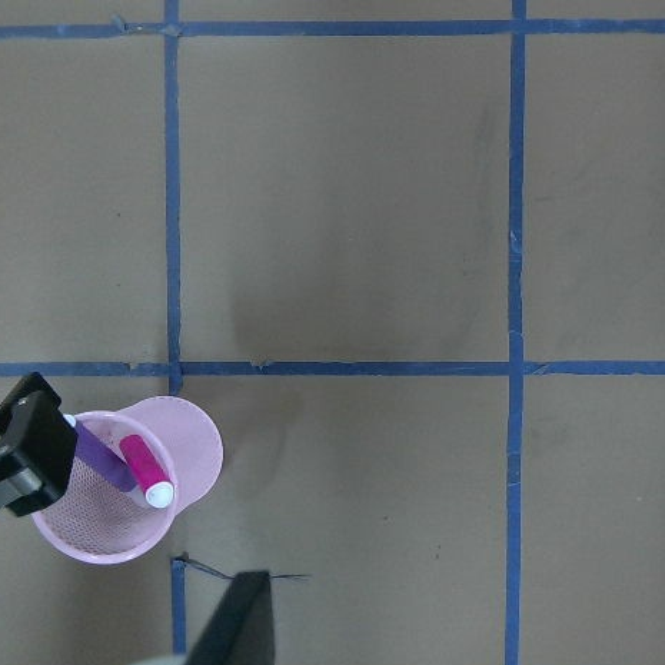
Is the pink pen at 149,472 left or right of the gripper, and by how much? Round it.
0.17 metres to the left

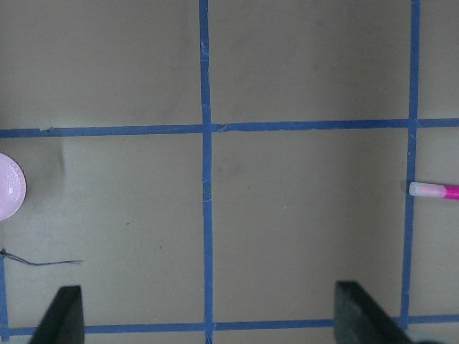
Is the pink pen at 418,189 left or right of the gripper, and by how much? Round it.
0.27 metres to the right

